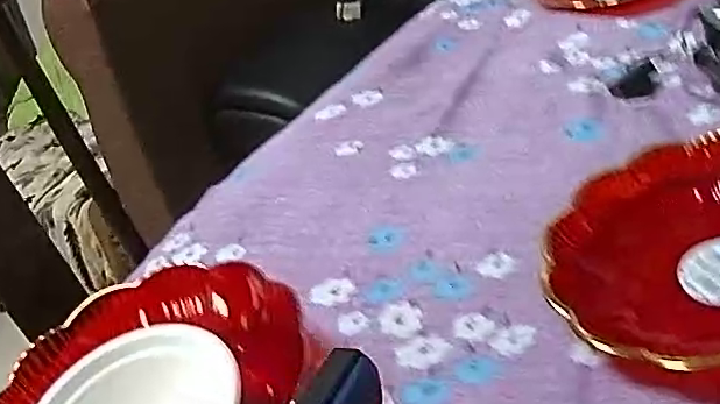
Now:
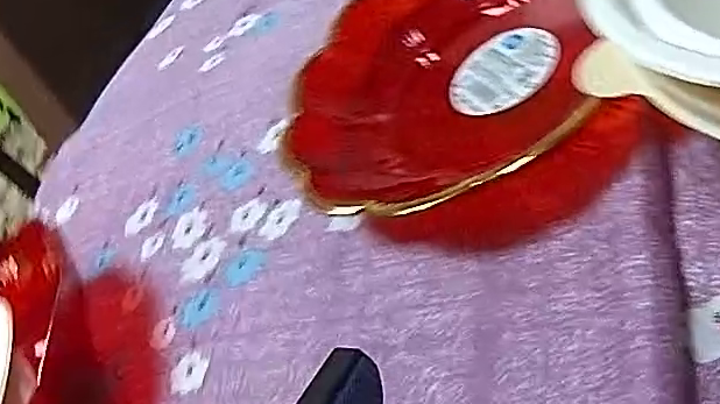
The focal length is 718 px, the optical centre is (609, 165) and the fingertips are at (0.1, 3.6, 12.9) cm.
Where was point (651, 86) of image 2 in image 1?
out of view
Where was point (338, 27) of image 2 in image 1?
[580, 194]
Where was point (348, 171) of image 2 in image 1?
[603, 320]
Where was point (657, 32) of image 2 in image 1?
out of view
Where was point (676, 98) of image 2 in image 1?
out of view
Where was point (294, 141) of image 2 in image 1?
[551, 283]
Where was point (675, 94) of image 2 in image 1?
out of view
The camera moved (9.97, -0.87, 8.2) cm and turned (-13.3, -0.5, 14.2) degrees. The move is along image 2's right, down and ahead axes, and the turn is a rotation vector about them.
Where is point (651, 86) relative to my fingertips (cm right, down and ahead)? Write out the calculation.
In image 1: out of view, so can't triangulate
Estimated depth: about 16.4 cm
Right of the camera = (x - centre x) * depth / focal length = (651 - 609) * 16.4 / 718 = 1.0 cm
Down from the camera = (y - centre y) * depth / focal length = (86 - 165) * 16.4 / 718 = -1.8 cm
Offset = (right, down, depth) - fingertips = (1.0, -1.8, 16.4) - (0.1, 3.6, 12.9) = (0.9, -5.4, 3.5) cm
Between the fingers? no
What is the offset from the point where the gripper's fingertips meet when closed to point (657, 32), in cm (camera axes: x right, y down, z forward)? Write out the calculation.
In image 1: out of view, so can't triangulate
Estimated depth: about 15.6 cm
Right of the camera = (x - centre x) * depth / focal length = (657 - 609) * 15.6 / 718 = 1.0 cm
Down from the camera = (y - centre y) * depth / focal length = (32 - 165) * 15.6 / 718 = -2.9 cm
Offset = (right, down, depth) - fingertips = (1.0, -2.9, 15.6) - (0.1, 3.6, 12.9) = (0.9, -6.5, 2.7) cm
Between the fingers? no
